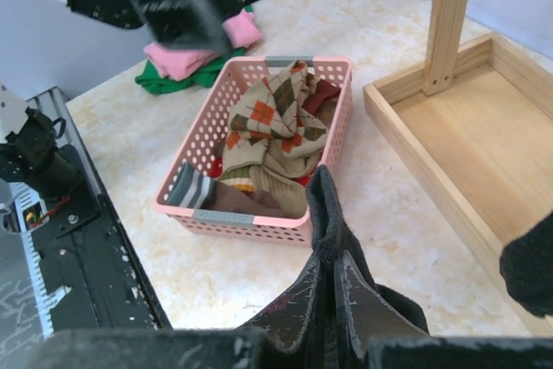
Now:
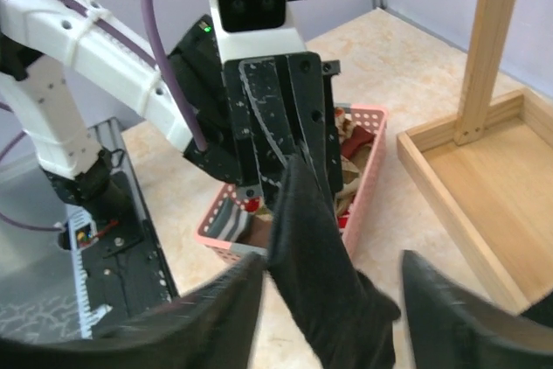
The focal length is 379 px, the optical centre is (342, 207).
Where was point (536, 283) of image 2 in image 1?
[511, 229]
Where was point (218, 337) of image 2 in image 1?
on the gripper
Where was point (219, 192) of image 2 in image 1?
[177, 158]
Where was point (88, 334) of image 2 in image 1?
[47, 318]
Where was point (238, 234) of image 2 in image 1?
[202, 200]
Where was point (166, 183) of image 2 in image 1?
[120, 154]
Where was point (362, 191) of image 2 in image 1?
[329, 147]
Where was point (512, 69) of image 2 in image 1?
[480, 15]
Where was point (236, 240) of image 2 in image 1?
[200, 206]
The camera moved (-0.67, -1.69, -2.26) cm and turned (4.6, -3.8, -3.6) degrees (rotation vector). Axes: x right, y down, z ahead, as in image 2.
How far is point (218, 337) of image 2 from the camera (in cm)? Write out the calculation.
Same point in image 1: it moves with the camera, so can't triangulate
Estimated depth ≈ 9.1 cm
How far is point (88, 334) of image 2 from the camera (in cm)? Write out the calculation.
Same point in image 1: (47, 318)
Lens distortion: too large to triangulate
Estimated depth ≈ 52.5 cm
